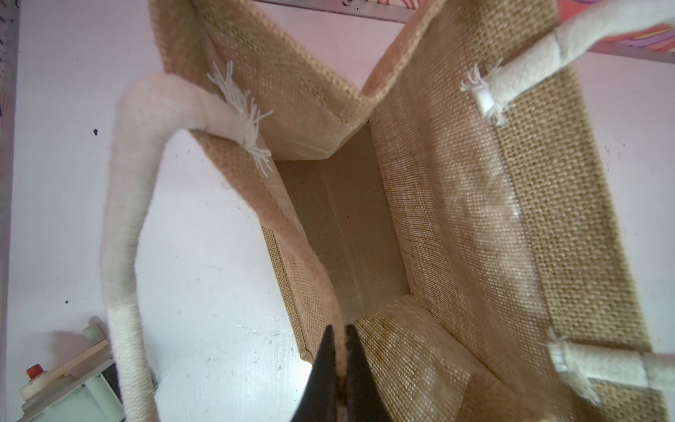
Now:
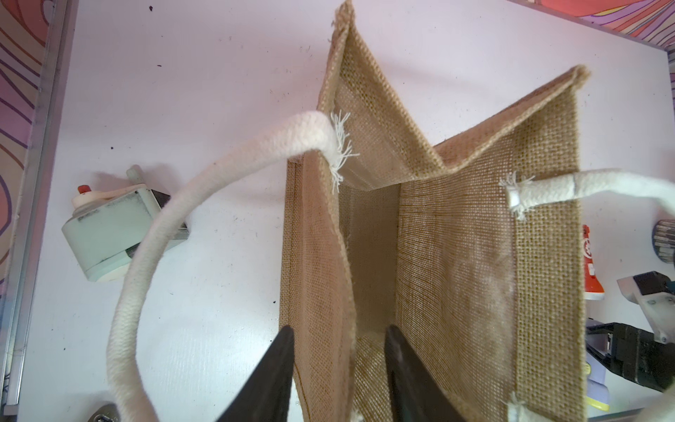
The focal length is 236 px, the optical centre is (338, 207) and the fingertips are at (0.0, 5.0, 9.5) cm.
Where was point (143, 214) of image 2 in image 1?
[96, 411]
